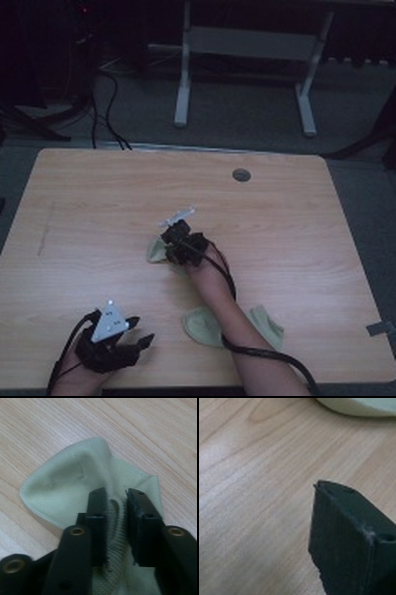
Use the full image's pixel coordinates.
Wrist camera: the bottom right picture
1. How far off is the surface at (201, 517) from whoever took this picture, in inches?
5 inches
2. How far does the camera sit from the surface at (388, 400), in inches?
7 inches
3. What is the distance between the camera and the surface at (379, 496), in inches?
6 inches
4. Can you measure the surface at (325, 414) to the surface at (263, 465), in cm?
4 centimeters
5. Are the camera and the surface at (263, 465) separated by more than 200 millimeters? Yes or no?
no
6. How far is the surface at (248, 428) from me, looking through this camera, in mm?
150 millimeters
